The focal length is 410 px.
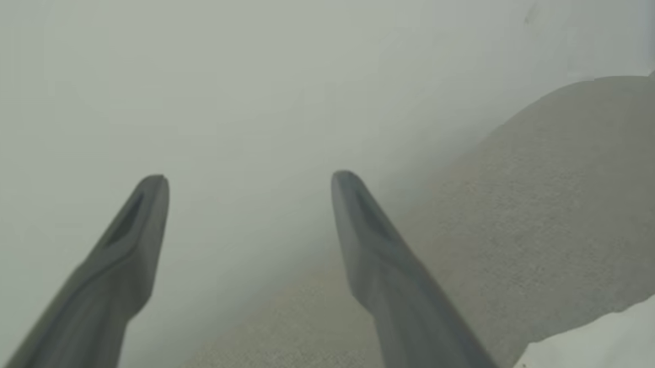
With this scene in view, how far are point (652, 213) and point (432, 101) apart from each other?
1.125 feet

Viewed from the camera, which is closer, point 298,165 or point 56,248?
point 56,248

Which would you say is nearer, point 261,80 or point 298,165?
point 261,80

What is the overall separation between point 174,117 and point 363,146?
27.2 cm

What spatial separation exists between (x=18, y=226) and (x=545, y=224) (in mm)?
477

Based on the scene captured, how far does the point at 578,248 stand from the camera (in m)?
0.338

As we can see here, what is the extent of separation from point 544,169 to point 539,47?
42.7cm

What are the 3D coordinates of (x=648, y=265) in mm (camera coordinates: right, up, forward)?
(217, -55, 310)

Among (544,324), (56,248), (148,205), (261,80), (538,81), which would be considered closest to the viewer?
(148,205)

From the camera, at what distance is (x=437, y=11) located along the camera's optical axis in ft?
1.941

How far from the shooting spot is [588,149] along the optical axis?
436 millimetres

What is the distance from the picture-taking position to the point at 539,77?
0.783m

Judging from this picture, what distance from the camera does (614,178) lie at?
1.274 feet

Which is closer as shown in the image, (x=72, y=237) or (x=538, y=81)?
(x=72, y=237)

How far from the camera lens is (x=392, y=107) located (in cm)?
59.7

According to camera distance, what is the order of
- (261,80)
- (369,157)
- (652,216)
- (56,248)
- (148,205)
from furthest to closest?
(369,157)
(261,80)
(56,248)
(652,216)
(148,205)

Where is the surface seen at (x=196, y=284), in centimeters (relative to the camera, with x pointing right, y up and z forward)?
(-16.1, -12.4, 50.1)

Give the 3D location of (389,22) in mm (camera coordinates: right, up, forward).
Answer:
(80, 215, 550)

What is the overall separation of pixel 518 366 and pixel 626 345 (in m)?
0.063

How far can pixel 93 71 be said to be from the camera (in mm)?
362

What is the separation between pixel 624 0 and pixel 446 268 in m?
0.853

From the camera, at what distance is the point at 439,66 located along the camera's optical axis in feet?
2.055

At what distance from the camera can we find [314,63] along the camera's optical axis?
1.645ft
